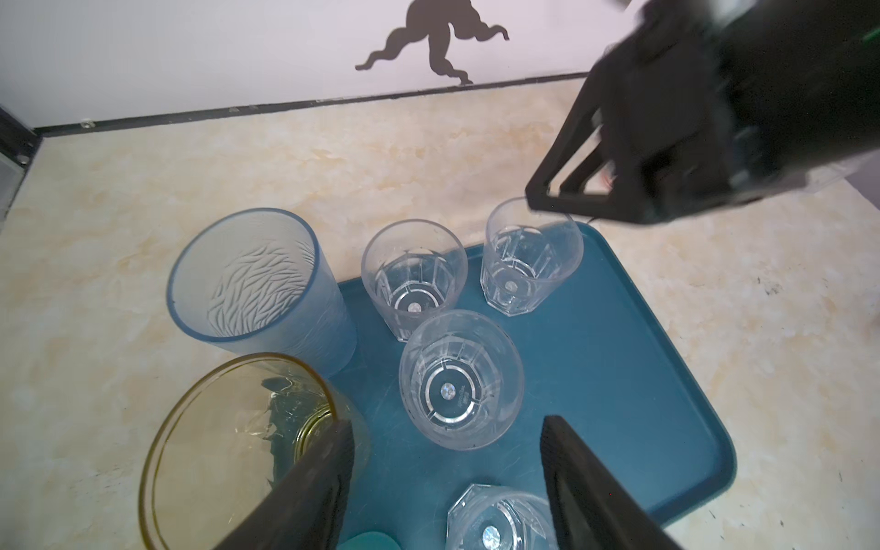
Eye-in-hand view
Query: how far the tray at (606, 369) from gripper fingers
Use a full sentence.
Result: Measured at the fingertips, my distance to the tray at (606, 369) is 0.269 m.
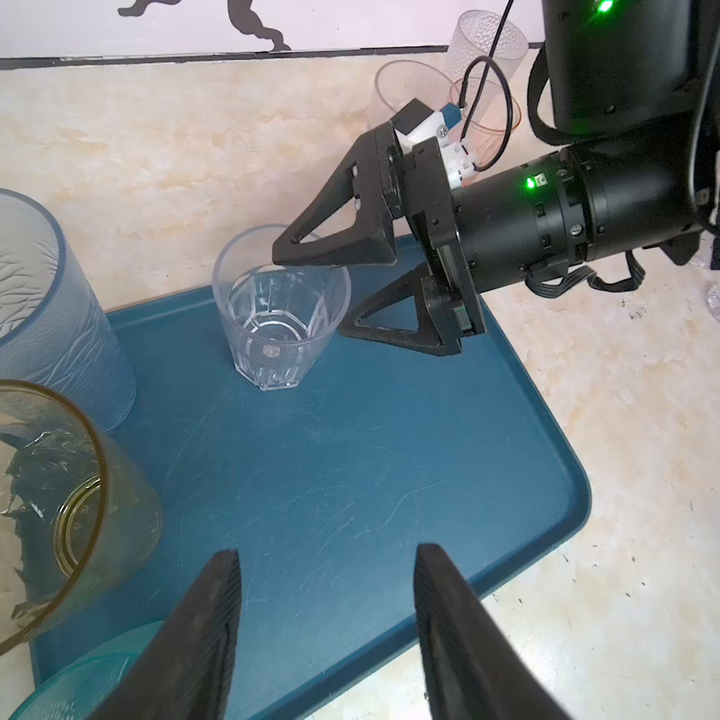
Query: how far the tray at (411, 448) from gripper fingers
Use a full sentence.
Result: Measured at the fingertips, my distance to the tray at (411, 448) is 0.227 m.
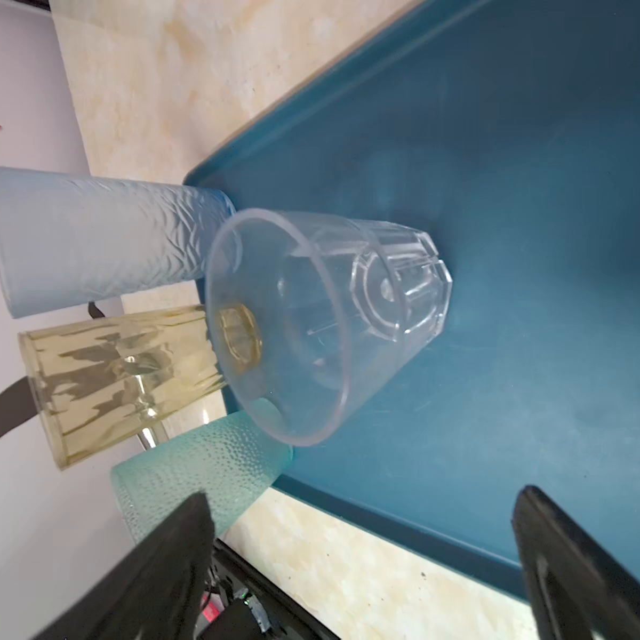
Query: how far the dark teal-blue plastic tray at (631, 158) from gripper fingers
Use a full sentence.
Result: Measured at the fingertips, my distance to the dark teal-blue plastic tray at (631, 158) is 0.141 m.
